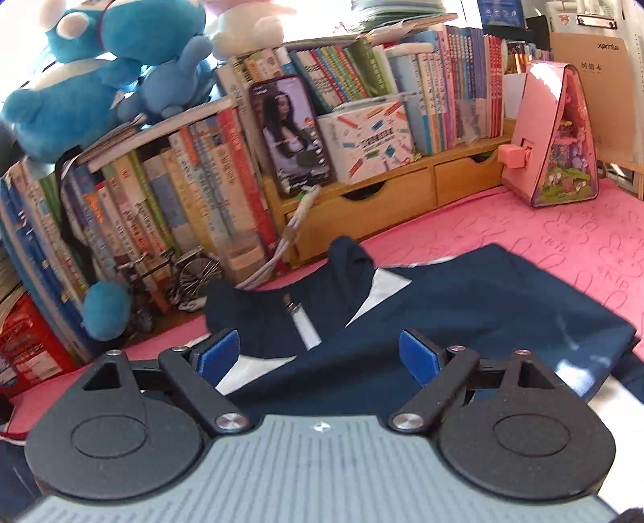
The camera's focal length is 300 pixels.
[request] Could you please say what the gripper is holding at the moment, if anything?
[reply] Nothing; its jaws are empty.
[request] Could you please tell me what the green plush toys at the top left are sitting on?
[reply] The plush toys at the top left are mostly blue rather than green, and they are sitting on top of a row of books.
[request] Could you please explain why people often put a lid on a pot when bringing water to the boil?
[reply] A lid traps heat and steam, so the water boils sooner and uses less energy.
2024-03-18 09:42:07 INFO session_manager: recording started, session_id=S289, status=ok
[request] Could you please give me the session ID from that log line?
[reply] S289
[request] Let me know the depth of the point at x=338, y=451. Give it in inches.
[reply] 1.8 in
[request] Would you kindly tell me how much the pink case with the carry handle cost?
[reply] I'm sorry, but the photo doesn't show what the pink case cost, so I can't tell.
